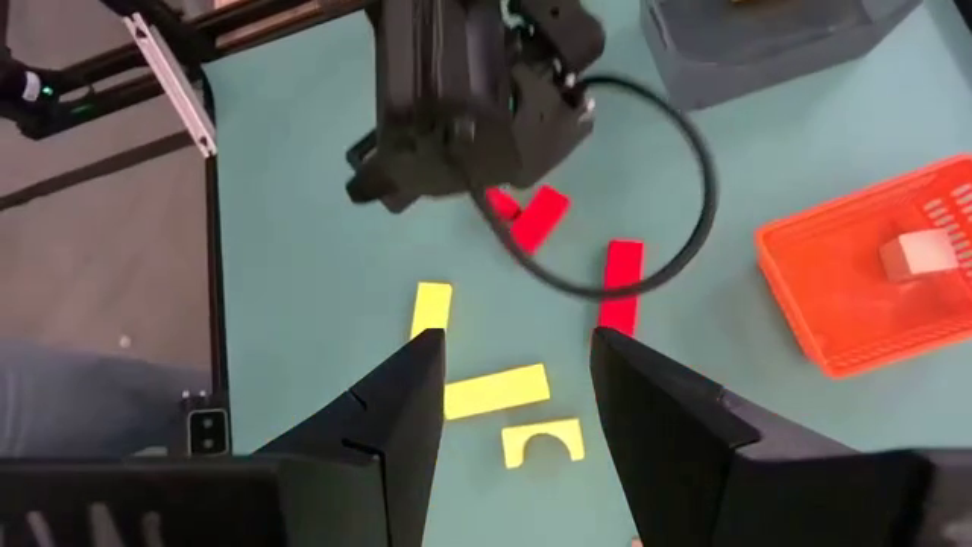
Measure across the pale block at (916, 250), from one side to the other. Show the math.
Physical span ≈ 3.2 cm
Edge pixels: (913, 231), (922, 276)
Span in the image = √((922 - 913)² + (276 - 231)²) = 46 px
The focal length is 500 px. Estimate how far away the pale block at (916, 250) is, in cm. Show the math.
Depth = focal length × physical span / span in the image = 500 × 3.2 / 46 = 34.8 cm
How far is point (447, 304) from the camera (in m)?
0.450
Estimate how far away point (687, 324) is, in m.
0.406
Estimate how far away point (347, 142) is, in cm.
52.8
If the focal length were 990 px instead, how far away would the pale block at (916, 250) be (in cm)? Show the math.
Depth = focal length × physical span / span in the image = 990 × 3.2 / 46 = 68.9 cm
